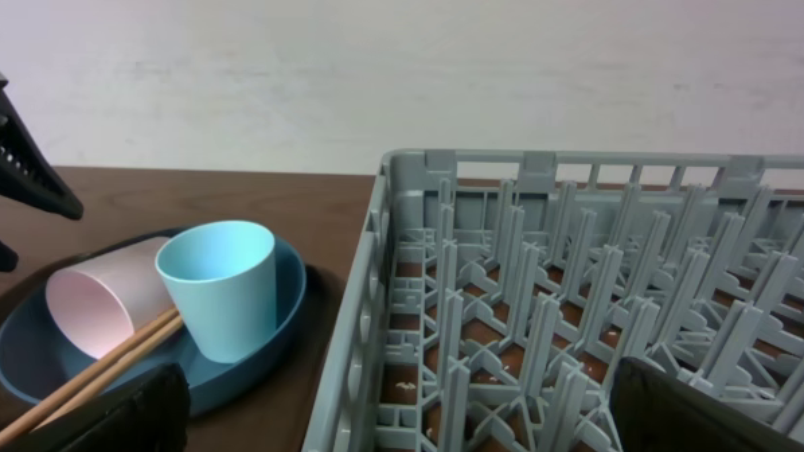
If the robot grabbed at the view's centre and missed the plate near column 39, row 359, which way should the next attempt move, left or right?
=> Left.
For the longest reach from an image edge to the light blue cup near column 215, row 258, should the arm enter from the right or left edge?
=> Right.
